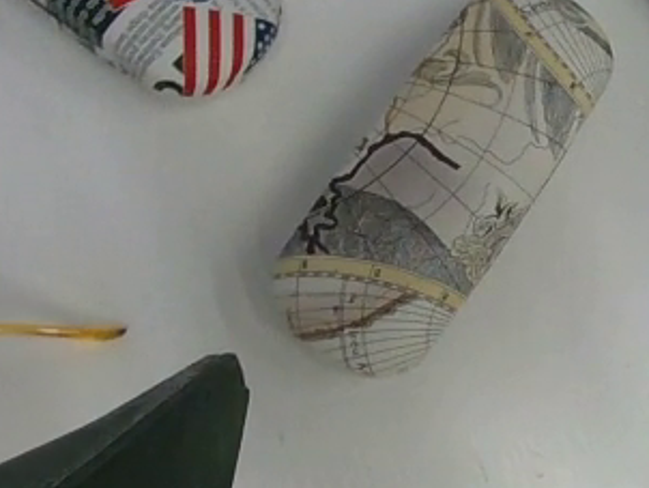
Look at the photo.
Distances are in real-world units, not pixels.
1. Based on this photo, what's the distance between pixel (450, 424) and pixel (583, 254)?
8.3cm
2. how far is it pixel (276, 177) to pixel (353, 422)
9.2cm
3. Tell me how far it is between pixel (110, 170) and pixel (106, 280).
3.8cm
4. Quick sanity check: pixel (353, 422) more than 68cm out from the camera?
no
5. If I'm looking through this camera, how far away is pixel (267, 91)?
31.7cm
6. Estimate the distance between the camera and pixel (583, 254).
31.3cm
